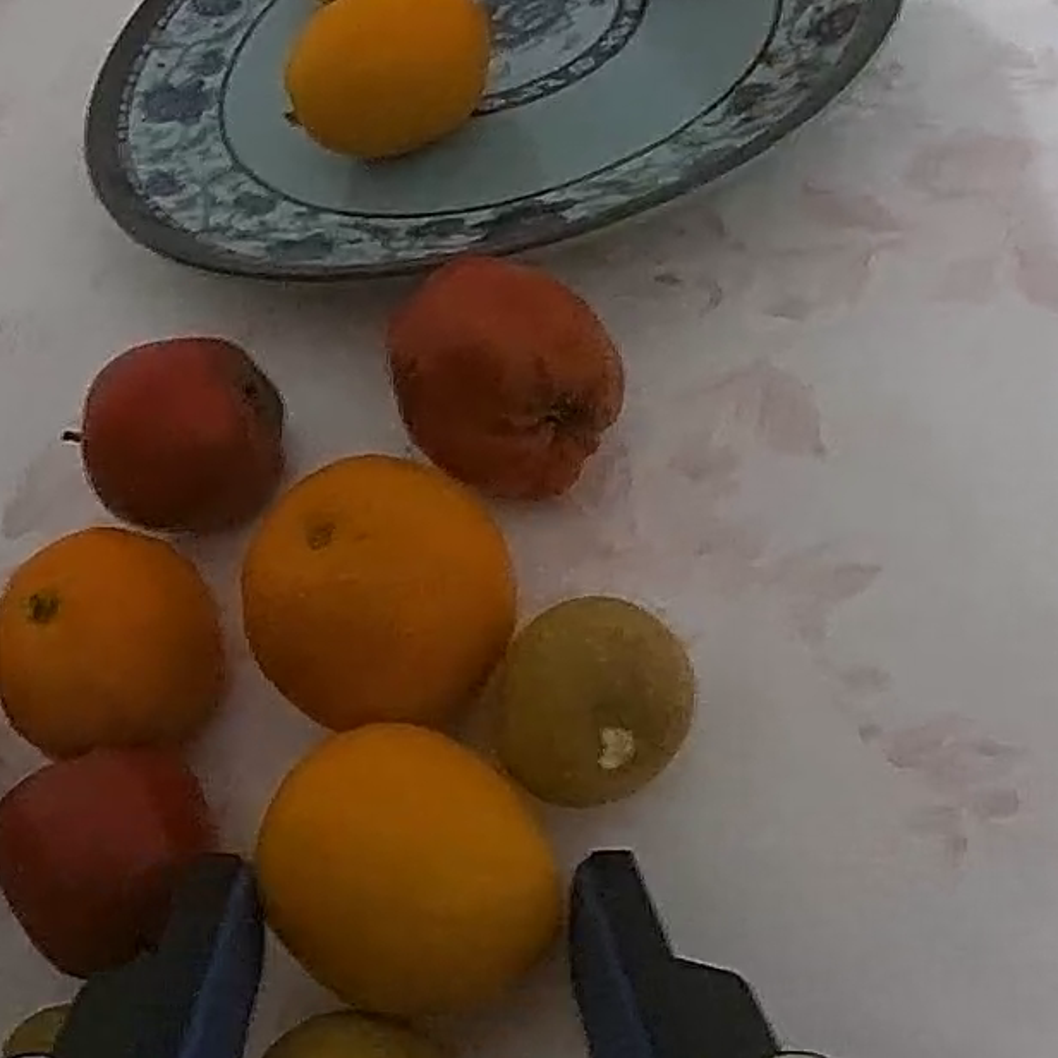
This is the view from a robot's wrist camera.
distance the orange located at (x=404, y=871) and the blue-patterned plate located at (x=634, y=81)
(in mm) 150
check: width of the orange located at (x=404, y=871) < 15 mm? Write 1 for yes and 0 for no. 0
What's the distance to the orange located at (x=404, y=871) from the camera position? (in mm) 107
